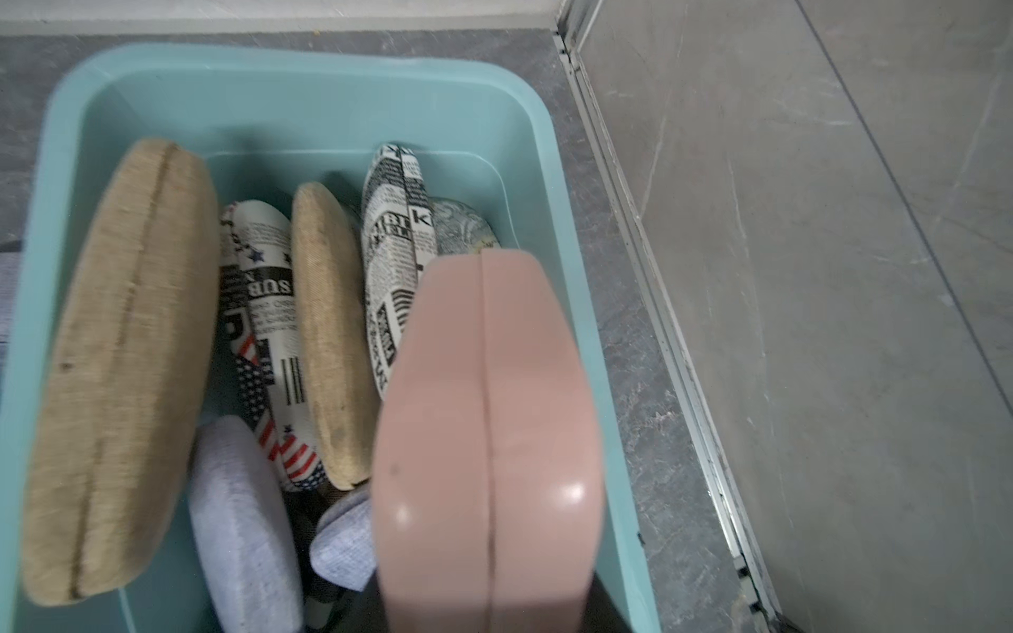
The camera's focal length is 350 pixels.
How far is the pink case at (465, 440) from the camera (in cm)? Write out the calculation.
True size: about 3.9 cm
Edge pixels: (376, 440), (601, 440)
Size in the image = 601 - 376 = 225 px
Depth = focal length * true size / size in the image = 350 * 3.9 / 225 = 6.1 cm
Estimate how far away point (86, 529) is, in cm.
9.9
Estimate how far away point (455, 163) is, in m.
0.245
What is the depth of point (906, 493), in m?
0.266
